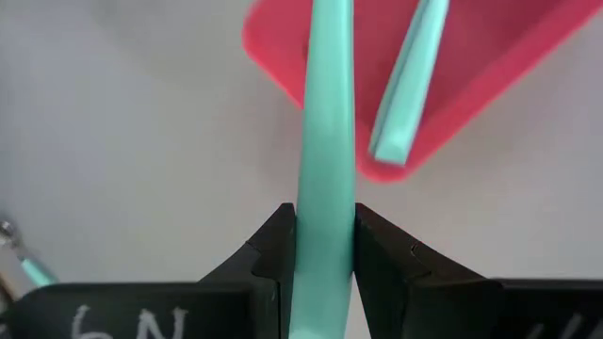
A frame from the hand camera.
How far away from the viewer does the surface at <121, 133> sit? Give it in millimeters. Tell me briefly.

Its depth is about 320 mm.

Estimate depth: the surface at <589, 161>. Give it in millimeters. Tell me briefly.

Its depth is about 190 mm.

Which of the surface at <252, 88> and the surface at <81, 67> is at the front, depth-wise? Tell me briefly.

I'd say the surface at <252, 88>.

